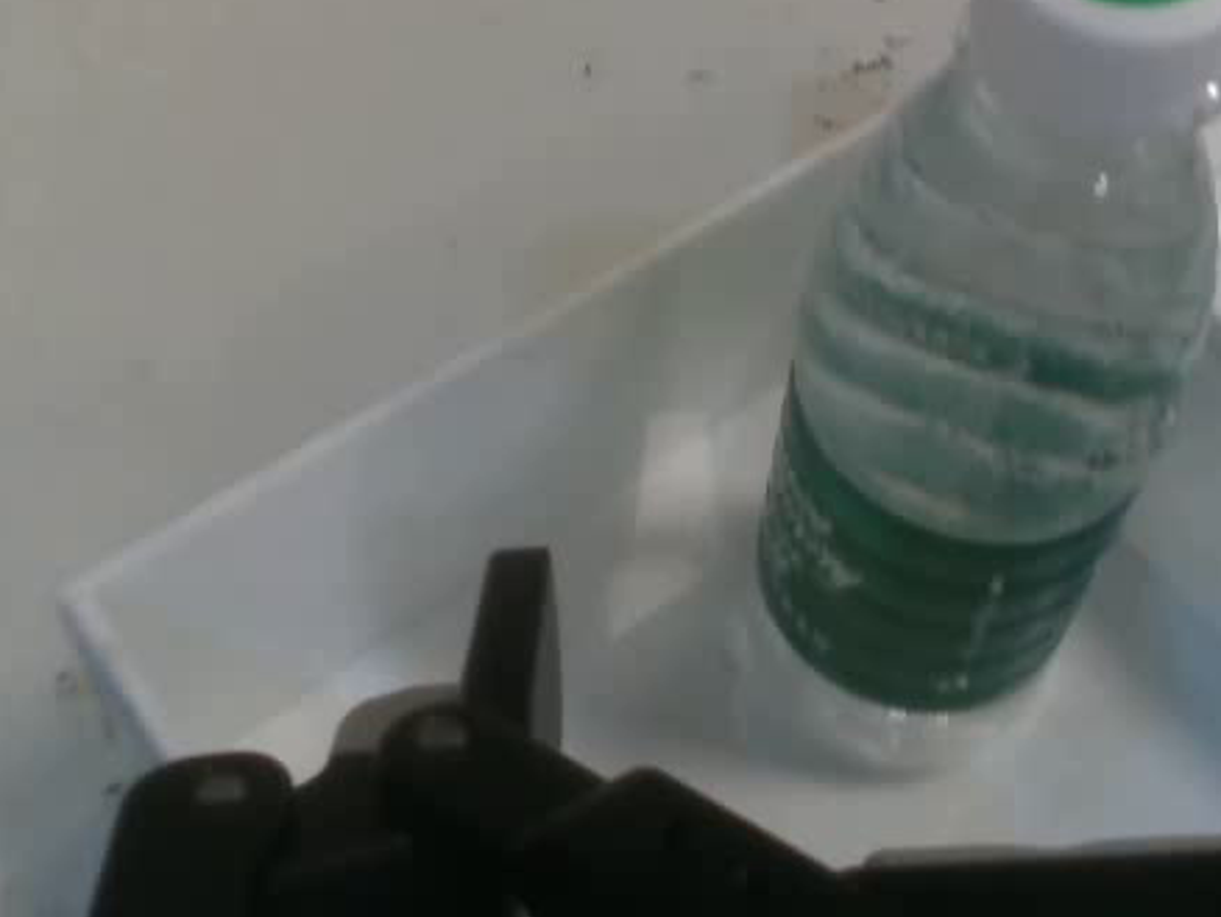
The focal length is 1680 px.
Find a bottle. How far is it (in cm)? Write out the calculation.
Position in the image: (1013, 277)
Edge pixels: (820, 253), (1180, 380)
Size in pixels = √((1180 − 820)² + (380 − 253)²) = 382 px
True size ≈ 5.5 cm
Depth = focal length × true size / size in pixels = 1680 × 5.5 / 382 = 24.2 cm
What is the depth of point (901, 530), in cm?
26.1
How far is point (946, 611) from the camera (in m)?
0.274
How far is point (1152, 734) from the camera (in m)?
0.339
